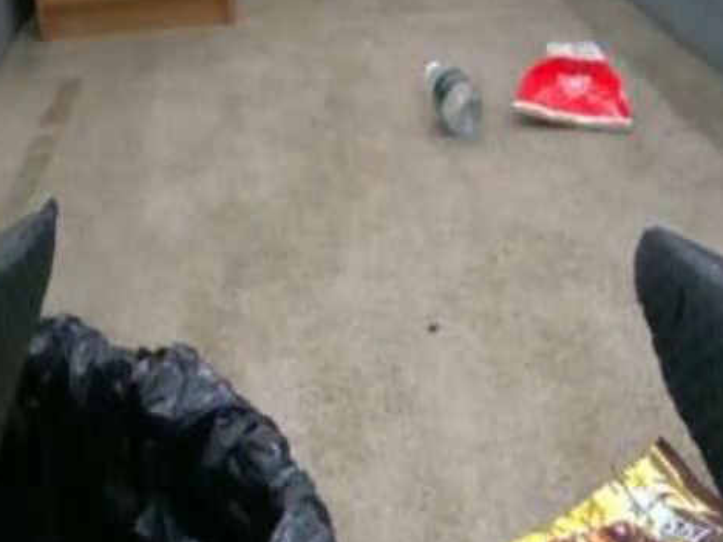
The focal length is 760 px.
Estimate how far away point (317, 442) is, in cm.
66.8
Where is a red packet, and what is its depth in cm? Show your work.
Pixel: (573, 87)
Opposite edges: (523, 80), (623, 89)
Apparent span = √((623 − 523)² + (89 − 80)²) = 100 px
True span ≈ 14.2 cm
Distance from the camera = focal length × true span / apparent span = 760 × 14.2 / 100 = 107.9 cm
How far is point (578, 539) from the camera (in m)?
0.56
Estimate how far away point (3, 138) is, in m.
1.19
